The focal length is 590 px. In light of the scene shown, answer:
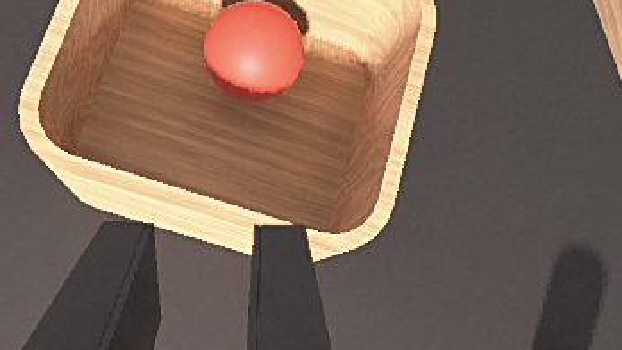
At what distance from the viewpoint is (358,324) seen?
0.861 ft

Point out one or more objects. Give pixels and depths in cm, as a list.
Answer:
- ball [252,50]: 23.2 cm
- bin [163,97]: 26.2 cm

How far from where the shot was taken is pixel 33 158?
247 mm

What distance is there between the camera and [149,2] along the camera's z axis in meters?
0.270

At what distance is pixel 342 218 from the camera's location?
24.4cm

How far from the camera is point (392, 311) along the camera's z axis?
0.267m

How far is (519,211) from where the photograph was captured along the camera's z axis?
29.1 centimetres

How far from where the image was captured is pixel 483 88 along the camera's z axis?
30.2cm

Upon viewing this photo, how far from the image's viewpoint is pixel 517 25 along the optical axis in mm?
314
